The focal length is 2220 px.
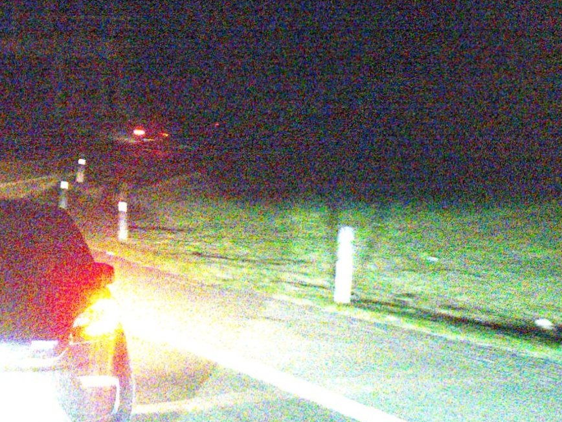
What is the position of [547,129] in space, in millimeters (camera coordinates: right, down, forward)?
(6477, -1950, 54571)

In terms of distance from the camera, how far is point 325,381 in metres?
17.6

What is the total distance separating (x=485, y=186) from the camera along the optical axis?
165ft

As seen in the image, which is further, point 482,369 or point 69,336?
point 482,369

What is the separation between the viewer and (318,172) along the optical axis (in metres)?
56.3

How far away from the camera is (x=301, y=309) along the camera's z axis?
27.8 metres

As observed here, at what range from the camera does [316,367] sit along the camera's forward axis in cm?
1902

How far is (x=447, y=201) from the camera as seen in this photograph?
50.3 meters

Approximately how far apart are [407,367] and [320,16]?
3158 cm

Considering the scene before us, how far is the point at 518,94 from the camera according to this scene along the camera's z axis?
5301 cm

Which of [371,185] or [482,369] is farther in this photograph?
[371,185]

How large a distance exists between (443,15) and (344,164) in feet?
14.1

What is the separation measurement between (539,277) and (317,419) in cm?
1984

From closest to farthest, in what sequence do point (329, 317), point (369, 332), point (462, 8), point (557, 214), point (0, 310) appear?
point (0, 310) → point (369, 332) → point (329, 317) → point (557, 214) → point (462, 8)

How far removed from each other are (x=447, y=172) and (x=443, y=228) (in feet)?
13.0

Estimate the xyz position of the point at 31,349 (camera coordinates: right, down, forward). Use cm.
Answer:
(-114, 63, 1010)

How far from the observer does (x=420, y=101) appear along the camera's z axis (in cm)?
4948

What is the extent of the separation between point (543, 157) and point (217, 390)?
33388 mm

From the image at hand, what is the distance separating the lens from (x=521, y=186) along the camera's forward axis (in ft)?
160

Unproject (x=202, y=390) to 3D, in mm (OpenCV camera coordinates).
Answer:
(-585, 1336, 16643)

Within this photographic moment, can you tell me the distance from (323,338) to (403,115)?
3201cm

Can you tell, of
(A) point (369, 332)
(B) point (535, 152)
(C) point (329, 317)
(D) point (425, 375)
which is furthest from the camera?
(B) point (535, 152)

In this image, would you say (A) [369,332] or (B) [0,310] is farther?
(A) [369,332]
